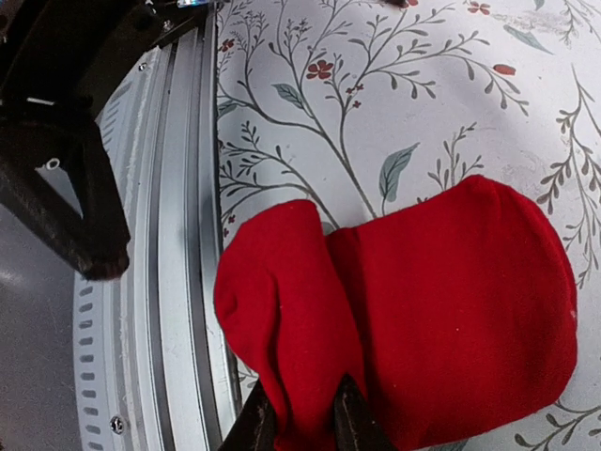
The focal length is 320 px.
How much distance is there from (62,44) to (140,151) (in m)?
0.124

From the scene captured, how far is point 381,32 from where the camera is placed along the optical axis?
6.10 inches

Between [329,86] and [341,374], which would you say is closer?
[341,374]

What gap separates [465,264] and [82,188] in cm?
12.8

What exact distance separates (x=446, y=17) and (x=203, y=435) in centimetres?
24.6

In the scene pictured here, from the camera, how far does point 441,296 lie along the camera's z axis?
0.094 m

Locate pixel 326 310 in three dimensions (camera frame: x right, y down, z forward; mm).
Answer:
(6, 23, 83)

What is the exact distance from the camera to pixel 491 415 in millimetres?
75

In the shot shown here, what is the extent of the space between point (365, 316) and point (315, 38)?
0.161 metres

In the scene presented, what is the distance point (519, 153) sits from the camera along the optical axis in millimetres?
106

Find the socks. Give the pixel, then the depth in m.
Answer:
(451, 311), 0.091 m

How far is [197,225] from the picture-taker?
155 millimetres

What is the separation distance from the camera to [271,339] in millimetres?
80

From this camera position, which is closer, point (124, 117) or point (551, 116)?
point (551, 116)

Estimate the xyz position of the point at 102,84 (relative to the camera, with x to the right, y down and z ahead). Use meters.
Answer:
(-0.078, -0.054, 0.100)

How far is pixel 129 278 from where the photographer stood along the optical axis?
16.1 centimetres

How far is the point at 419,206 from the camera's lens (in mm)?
109

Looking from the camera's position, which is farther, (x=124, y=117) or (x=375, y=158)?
(x=124, y=117)
